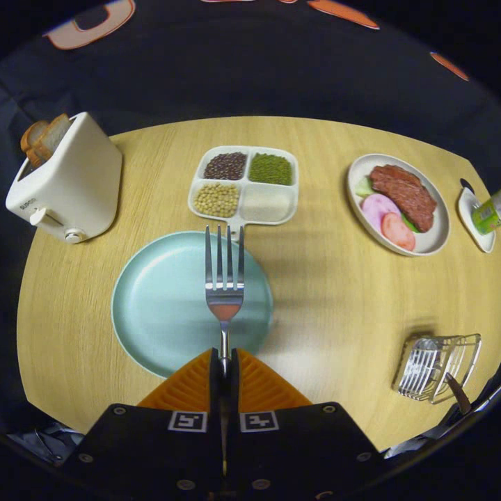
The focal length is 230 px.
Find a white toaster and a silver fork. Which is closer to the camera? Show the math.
White toaster: at (63, 192), depth ≈ 23.1 cm
Silver fork: at (224, 293), depth ≈ 15.6 cm
Comparison: 15.6 < 23.1
Closer: silver fork
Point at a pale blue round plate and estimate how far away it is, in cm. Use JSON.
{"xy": [165, 324], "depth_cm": 28.6}
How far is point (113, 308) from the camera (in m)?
0.272
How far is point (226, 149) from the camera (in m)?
0.375
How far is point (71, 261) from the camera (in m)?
0.351
